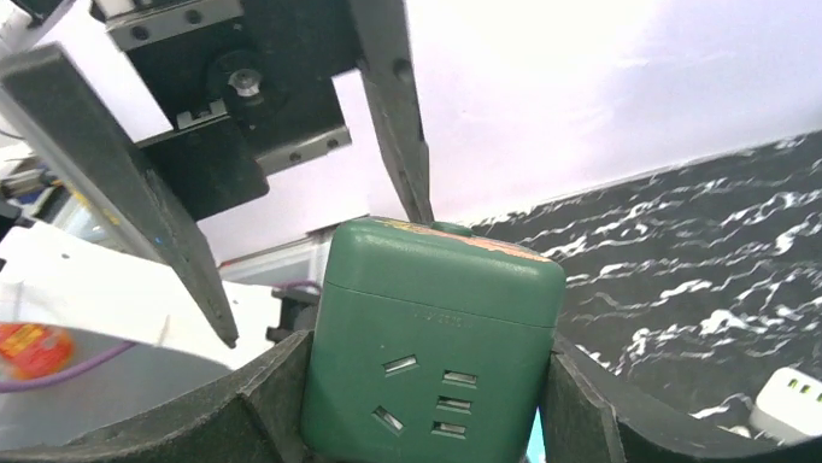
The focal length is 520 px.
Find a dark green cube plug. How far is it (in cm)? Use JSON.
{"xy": [442, 297], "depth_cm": 11.7}
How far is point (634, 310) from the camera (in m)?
0.55
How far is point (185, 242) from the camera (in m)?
0.20
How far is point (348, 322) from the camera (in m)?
0.12
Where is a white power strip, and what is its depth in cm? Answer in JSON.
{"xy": [802, 408], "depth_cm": 41.0}
